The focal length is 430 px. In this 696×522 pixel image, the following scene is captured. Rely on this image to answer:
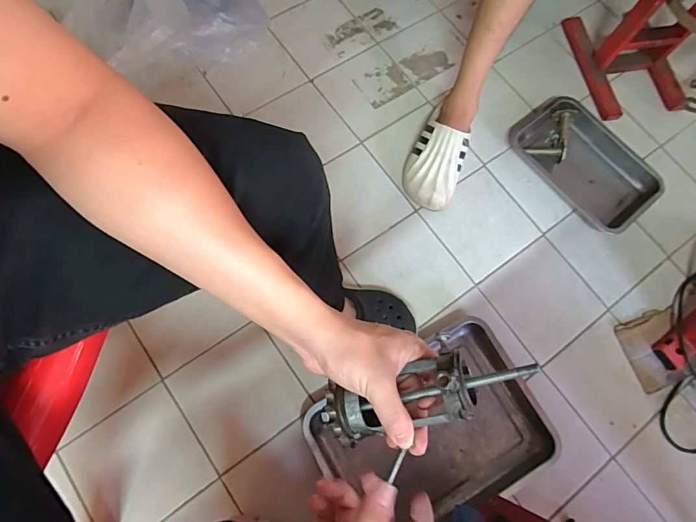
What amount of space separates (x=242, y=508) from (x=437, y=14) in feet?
3.741

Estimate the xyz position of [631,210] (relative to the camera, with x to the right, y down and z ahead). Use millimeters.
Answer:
(583, -104, 882)

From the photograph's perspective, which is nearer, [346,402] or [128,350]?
[346,402]

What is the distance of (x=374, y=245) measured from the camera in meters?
0.873

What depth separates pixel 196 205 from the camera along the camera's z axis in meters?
0.299

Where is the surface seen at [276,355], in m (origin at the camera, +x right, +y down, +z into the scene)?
(-0.132, 0.176, 0.797)

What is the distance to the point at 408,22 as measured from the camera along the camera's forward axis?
103.8 cm

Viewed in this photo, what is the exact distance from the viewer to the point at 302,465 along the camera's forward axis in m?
0.745

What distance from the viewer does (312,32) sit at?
1.014 m

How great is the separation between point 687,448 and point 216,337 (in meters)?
0.884

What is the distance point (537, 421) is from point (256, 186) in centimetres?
68.8

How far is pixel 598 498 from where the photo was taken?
2.465ft

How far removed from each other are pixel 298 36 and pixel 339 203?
0.430 m

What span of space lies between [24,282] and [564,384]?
0.837 meters

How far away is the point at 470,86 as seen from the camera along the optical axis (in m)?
0.817

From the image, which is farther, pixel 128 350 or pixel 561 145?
pixel 561 145

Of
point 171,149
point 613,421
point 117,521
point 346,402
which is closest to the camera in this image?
point 171,149

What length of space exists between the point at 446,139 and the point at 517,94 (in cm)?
29.3

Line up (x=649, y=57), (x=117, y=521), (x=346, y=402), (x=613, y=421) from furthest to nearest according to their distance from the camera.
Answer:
(x=649, y=57), (x=613, y=421), (x=117, y=521), (x=346, y=402)

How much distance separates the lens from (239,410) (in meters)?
0.771

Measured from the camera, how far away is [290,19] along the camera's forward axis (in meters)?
1.018

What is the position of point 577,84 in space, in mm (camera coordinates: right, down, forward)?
(536, -412, 1002)
